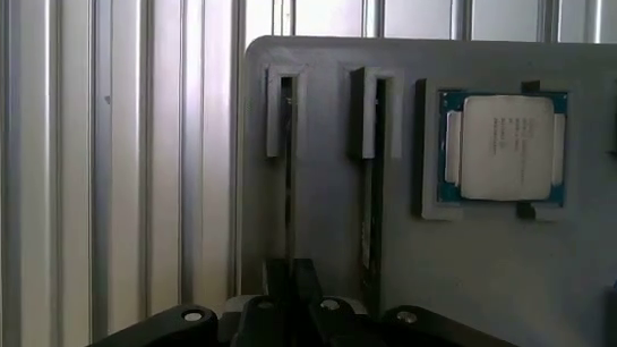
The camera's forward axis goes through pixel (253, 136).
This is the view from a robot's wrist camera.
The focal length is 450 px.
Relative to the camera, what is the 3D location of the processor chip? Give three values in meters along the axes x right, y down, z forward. 0.101, 0.005, 0.178
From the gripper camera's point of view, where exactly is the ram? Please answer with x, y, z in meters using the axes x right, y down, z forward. 0.015, 0.007, 0.184
